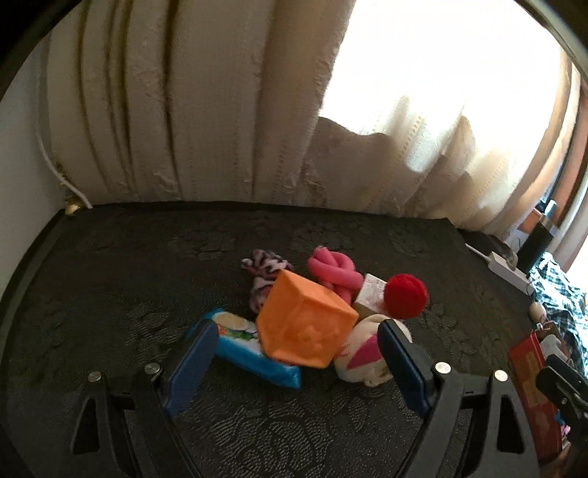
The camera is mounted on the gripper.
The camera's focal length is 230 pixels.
* **larger camera distance the orange cube at (305, 324) or the spot at pixel (140, 189):** spot at pixel (140, 189)
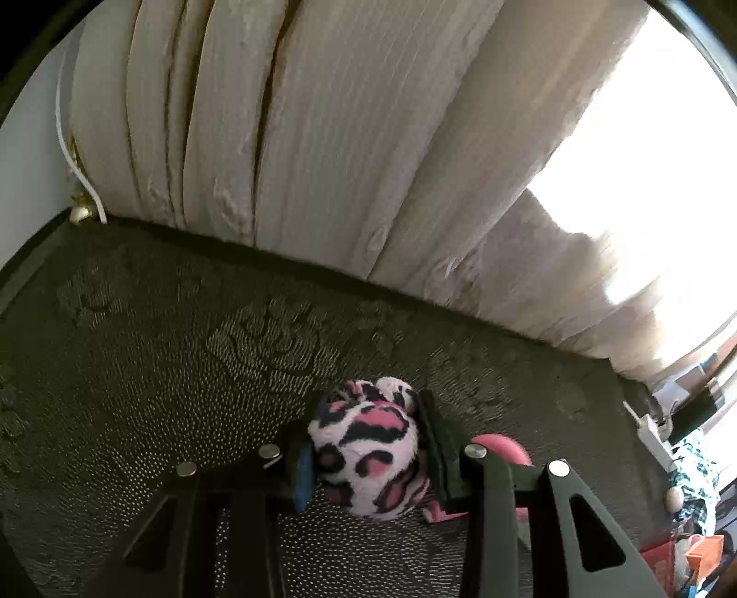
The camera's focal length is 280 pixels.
* **larger camera distance the spot at pixel (353, 330) or the spot at pixel (405, 558):** spot at pixel (353, 330)
